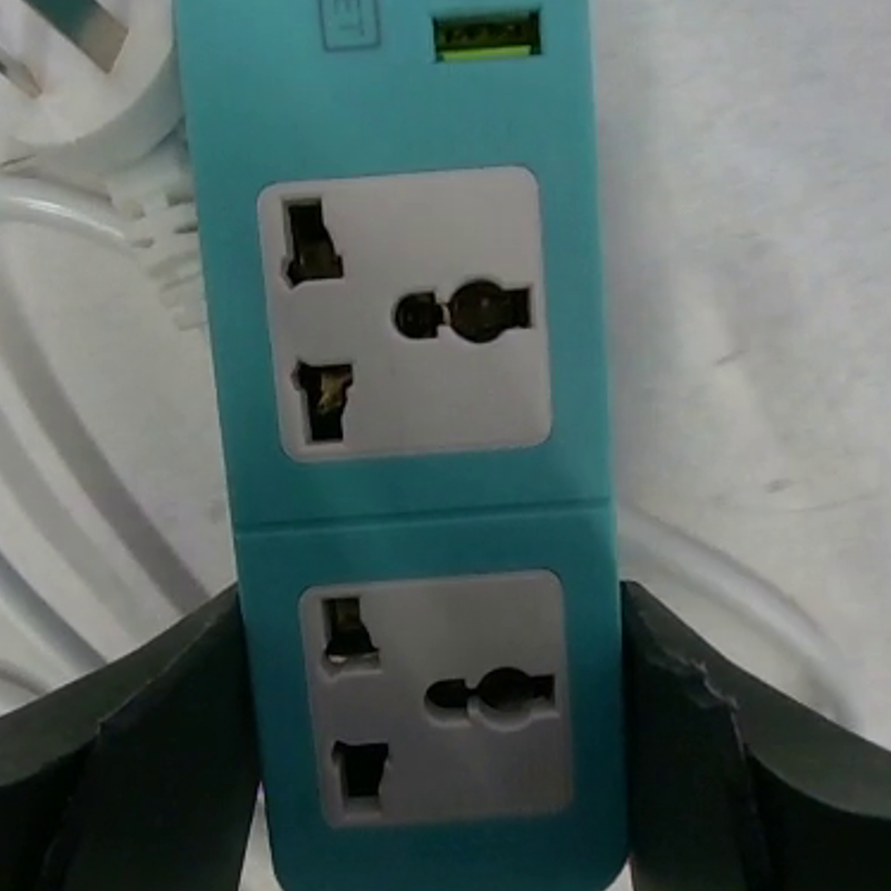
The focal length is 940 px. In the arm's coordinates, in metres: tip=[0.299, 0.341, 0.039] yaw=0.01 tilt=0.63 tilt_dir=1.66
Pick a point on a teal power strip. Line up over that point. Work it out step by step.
Teal power strip: pixel (391, 89)
Going straight down, the gripper lands at: (444, 601)
Offset right in the image ≈ -0.004 m
Offset up in the image ≈ 0.073 m
Image right, in the arm's axes = (cos(yaw), sin(yaw)) = (cos(0.01), sin(0.01)) = (1.000, 0.010)
Image up, in the arm's axes = (-sin(yaw), cos(yaw)) = (-0.010, 1.000)
Move = offset right × image right + offset up × image up = -0.004 × (1.000, 0.010) + 0.073 × (-0.010, 1.000) = (-0.005, 0.073) m
Goal = tip + move = (0.299, 0.341) + (-0.005, 0.073) = (0.294, 0.414) m
Length of the move = √((-0.005)² + 0.073²) = 0.073 m
Lined up before the move (within 0.02 m)? 0.073 ≥ 0.02, so no
